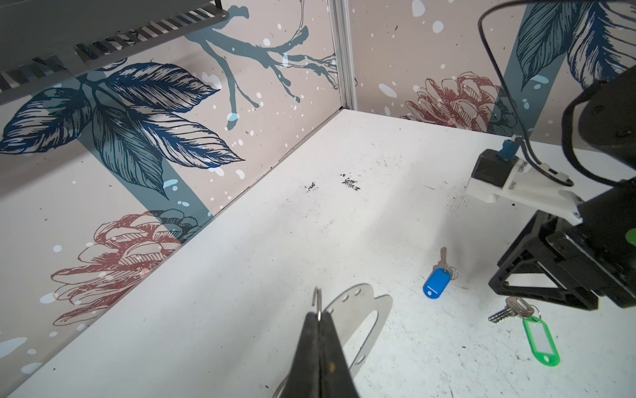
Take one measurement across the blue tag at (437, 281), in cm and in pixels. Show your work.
True size: about 4.5 cm
Endpoints: (427, 296), (445, 271)
Size in pixels = sqrt((445 - 427)^2 + (296 - 271)^2) = 31 px
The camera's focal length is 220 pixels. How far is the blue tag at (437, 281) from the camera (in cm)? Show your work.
Depth = focal length * true size / size in pixels = 220 * 4.5 / 31 = 31.9 cm
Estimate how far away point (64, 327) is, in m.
0.405
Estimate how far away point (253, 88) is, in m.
0.548
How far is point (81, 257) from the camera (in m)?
0.397
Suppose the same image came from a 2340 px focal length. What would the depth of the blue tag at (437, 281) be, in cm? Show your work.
Depth = focal length * true size / size in pixels = 2340 * 4.5 / 31 = 339.7 cm
